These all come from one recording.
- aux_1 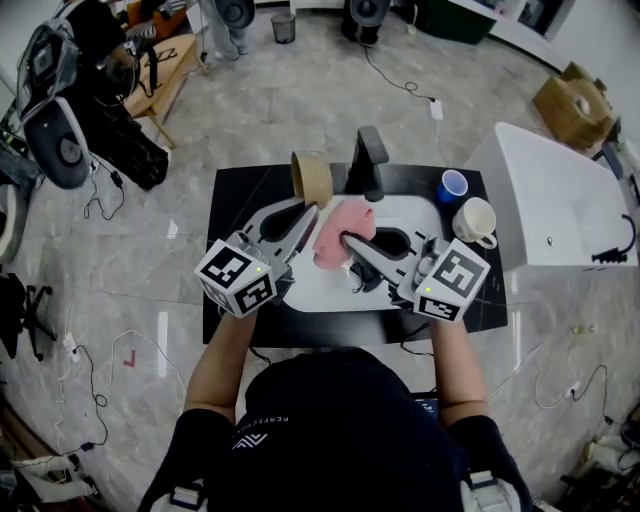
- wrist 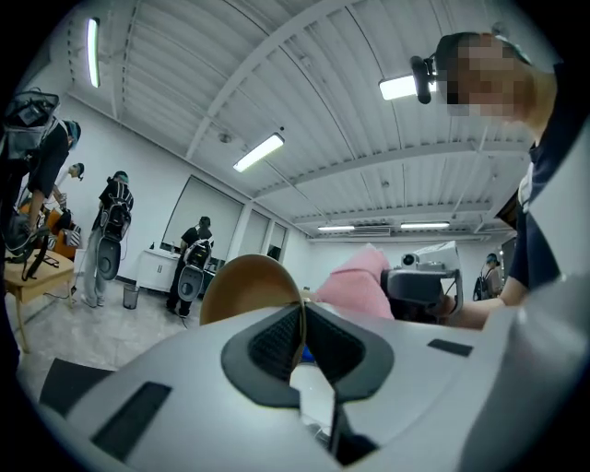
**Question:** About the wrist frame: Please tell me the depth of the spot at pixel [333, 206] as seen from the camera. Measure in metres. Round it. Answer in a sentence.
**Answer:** The spot at pixel [333, 206] has a depth from the camera of 3.7 m.

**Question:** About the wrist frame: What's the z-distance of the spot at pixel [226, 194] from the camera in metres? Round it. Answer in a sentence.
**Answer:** Seen from the camera, the spot at pixel [226, 194] lies at a depth of 3.3 m.

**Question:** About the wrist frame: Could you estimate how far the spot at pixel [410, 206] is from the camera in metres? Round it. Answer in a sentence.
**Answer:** The spot at pixel [410, 206] is at a depth of 2.7 m.

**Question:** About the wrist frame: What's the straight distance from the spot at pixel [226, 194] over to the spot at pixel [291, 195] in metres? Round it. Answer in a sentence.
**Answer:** Measured in 3D, the distance from the spot at pixel [226, 194] to the spot at pixel [291, 195] is 1.7 m.

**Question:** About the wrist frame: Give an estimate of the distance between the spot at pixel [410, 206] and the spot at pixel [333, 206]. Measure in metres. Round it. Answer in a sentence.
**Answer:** The spot at pixel [410, 206] and the spot at pixel [333, 206] sit about 2.0 m from each other.

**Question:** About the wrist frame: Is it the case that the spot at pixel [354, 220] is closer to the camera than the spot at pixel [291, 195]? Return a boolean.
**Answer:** False

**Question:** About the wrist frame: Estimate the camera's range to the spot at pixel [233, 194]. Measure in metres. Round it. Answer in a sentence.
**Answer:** The depth at the spot at pixel [233, 194] is 3.5 m.

